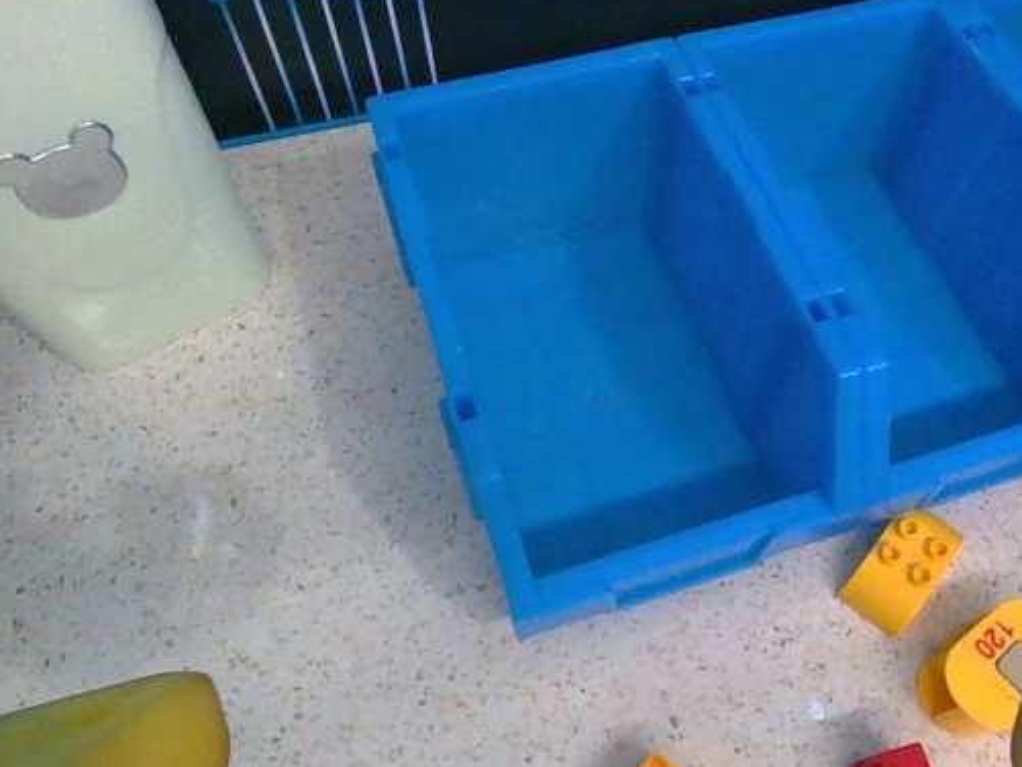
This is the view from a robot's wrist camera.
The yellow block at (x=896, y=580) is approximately 3.2 cm in width.
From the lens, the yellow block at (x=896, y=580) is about 35.9 cm away.
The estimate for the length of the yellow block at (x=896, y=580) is 5.7 cm.
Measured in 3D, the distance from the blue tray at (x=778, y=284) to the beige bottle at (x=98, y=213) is 29.6 cm.
